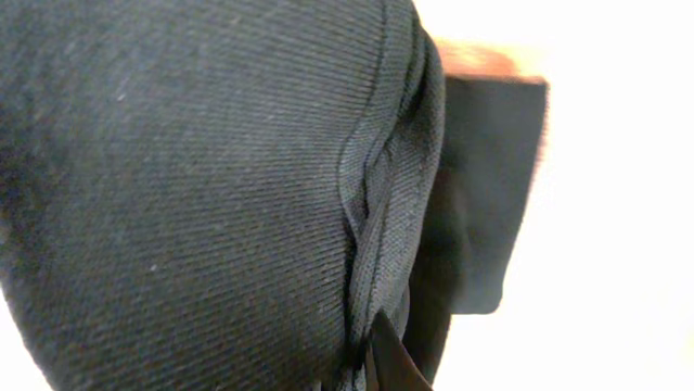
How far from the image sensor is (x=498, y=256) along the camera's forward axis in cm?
24.4

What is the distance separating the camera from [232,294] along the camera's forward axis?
7.5 cm

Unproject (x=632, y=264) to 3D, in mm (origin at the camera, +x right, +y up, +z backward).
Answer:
(221, -53, -270)

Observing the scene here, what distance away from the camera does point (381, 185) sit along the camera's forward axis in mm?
105

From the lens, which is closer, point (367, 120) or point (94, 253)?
point (94, 253)

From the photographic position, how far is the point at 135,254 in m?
0.067

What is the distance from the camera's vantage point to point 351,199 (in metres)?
0.100

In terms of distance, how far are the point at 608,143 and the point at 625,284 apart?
12.1 cm

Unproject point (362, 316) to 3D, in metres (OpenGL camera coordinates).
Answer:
(0.004, -0.030, -0.089)

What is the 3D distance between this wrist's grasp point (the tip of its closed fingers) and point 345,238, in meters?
0.022

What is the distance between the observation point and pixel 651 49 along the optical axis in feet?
0.715

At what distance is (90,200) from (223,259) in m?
0.027

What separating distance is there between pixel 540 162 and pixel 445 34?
10.6cm

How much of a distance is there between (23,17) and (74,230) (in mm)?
39

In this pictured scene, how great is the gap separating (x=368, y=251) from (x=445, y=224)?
13.4 centimetres

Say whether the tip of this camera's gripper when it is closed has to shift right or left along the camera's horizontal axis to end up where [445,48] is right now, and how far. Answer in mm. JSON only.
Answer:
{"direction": "right", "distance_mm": 55}

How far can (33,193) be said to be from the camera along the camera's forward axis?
0.212 ft

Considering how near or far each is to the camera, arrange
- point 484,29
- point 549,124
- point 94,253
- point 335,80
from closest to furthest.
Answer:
point 94,253, point 335,80, point 484,29, point 549,124

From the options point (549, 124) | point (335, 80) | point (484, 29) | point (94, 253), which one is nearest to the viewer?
point (94, 253)

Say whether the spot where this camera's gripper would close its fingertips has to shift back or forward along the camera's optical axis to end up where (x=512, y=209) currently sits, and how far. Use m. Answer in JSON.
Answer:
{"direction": "forward", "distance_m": 0.141}

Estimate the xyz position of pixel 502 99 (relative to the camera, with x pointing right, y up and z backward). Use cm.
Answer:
(9.3, 5.8, -21.1)

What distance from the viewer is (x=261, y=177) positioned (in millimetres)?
83

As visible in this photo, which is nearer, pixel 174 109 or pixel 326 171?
pixel 174 109

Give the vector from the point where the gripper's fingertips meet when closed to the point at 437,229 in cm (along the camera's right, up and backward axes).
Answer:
(5.6, 1.3, -12.1)

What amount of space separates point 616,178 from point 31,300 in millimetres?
304

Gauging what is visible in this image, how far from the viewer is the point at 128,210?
68mm
